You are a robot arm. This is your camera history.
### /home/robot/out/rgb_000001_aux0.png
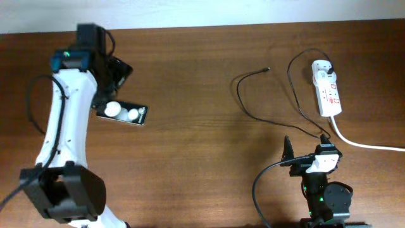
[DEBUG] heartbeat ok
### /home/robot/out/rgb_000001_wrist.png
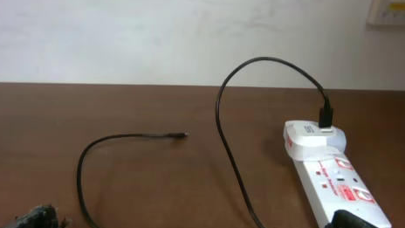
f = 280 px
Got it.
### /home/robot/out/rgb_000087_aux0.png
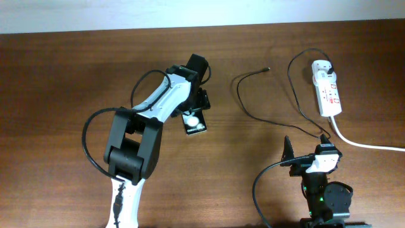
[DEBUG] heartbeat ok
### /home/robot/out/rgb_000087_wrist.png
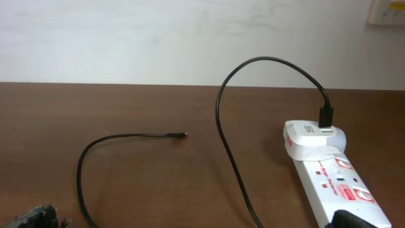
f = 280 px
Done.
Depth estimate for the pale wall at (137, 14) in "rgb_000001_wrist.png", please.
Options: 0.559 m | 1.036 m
0.559 m
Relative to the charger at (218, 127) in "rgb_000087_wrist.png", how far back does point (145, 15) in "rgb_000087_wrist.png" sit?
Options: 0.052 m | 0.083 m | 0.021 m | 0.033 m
0.083 m
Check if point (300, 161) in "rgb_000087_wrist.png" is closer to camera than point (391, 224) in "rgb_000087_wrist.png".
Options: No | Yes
No
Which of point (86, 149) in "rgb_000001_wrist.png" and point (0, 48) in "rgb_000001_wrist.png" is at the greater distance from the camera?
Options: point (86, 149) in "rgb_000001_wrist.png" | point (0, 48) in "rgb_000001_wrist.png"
point (0, 48) in "rgb_000001_wrist.png"
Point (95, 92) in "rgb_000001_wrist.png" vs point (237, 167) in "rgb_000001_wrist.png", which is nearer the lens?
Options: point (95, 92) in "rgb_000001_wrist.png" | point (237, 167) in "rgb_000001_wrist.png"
point (237, 167) in "rgb_000001_wrist.png"
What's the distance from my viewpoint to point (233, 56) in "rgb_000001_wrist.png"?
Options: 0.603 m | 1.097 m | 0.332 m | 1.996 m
0.603 m
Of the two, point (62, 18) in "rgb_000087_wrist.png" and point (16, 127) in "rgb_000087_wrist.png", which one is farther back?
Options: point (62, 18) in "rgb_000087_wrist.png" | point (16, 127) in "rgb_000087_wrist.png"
point (62, 18) in "rgb_000087_wrist.png"
